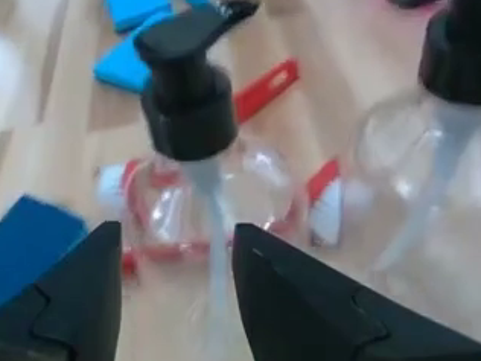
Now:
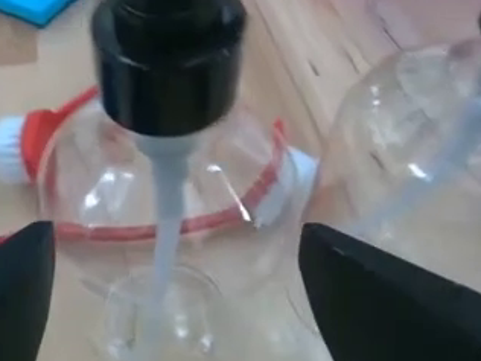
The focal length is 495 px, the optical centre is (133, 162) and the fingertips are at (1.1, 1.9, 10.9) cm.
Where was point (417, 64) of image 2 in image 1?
[392, 109]
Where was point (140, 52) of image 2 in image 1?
[170, 111]
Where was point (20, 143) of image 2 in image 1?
[121, 185]
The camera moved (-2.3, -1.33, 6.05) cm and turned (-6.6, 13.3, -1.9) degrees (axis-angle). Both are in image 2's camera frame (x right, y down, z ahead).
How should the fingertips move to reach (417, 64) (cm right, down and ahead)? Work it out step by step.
Match in image 1: (392, 109)
Lens distortion: small
Without the rotation = (392, 109) rotated by (6.6, -13.3, 1.9) degrees = (265, 64)
Shift in x = 265 - 417 = -152 px
Pixels from centre = 265 - 133 = 132 px
Depth = (focal length * move right - pixels from centre * move ahead) / shift = (495 * (-2.3) - 132 * 6.05) / (-152) = (-1138.5 - 798.6) / (-152) = -1937.1 / (-152) = 12.7 cm
Right of the camera = (x - centre x) * depth / focal length = (417 - 133) * 12.7 / 495 = 7.3 cm
Down from the camera = (y - centre y) * depth / focal length = (64 - 162) * 12.7 / 495 = -2.5 cm
From the fingertips = (right, down, depth) - fingertips = (7.3, -2.5, 12.7) - (1.1, 1.9, 10.9) = (6.2, -4.4, 1.8) cm
Is that point where the fingertips would close? no
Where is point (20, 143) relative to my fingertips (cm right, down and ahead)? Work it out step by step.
Match in image 1: (121, 185)
Lens distortion: small
Without the rotation = (121, 185) rotated by (6.6, -13.3, 1.9) degrees = (3, 125)
Shift in y = 125 - 143 = -18 px
Pixels from centre = 125 - 162 = -37 px
Depth = (focal length * move down - pixels from centre * move ahead) / shift = (495 * (-1.33) - (-37) * 6.05) / (-18) = (-658.35 - (-223.85)) / (-18) = -434.5 / (-18) = 24.1 cm
Right of the camera = (x - centre x) * depth / focal length = (20 - 133) * 24.1 / 495 = -5.5 cm
Down from the camera = (y - centre y) * depth / focal length = (143 - 162) * 24.1 / 495 = -0.9 cm
From the fingertips = (right, down, depth) - fingertips = (-5.5, -0.9, 24.1) - (1.1, 1.9, 10.9) = (-6.6, -2.8, 13.2) cm
Is that point where the fingertips would close? no
